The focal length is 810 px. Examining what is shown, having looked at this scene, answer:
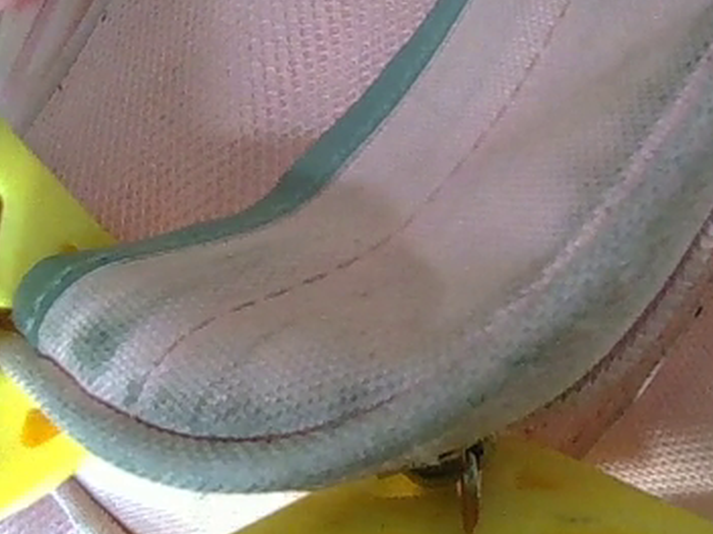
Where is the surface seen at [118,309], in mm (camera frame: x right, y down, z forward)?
(-25, 4, 89)

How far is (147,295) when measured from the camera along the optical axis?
0.090 meters

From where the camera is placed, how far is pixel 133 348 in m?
0.085

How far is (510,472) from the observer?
82mm

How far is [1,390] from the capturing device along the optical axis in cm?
9.8

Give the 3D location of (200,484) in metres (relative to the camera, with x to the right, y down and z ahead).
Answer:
(-0.014, 0.020, 0.078)

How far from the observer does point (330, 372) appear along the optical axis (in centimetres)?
7.7

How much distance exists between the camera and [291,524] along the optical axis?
0.075 meters

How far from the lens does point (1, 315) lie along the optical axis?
0.331 ft

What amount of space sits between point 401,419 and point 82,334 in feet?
0.119

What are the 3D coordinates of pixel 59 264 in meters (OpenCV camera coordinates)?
(-0.035, 0.000, 0.099)

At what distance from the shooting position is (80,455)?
10.5 centimetres

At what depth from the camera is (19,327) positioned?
0.323ft
